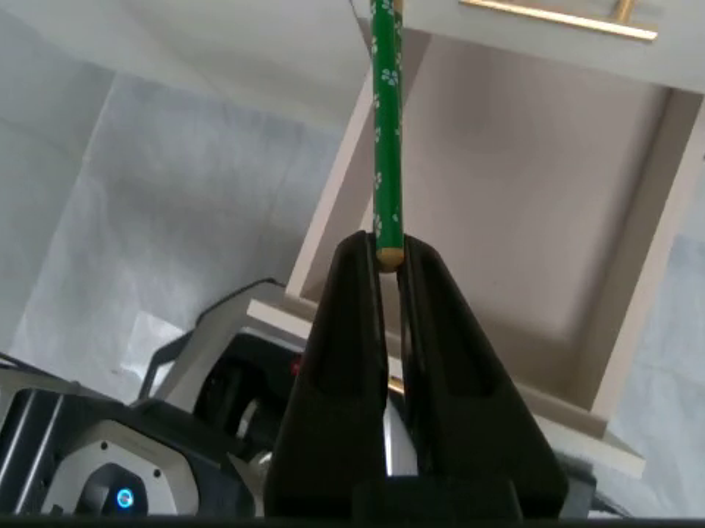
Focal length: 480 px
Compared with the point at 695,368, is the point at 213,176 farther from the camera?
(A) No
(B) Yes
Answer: (B)
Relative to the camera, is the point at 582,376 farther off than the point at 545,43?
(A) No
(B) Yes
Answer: (B)
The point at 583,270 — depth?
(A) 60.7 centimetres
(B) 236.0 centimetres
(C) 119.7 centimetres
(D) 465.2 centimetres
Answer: (A)
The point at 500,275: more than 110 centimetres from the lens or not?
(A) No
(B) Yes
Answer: (A)
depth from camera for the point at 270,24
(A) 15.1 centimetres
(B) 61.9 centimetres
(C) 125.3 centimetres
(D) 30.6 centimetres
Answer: (B)
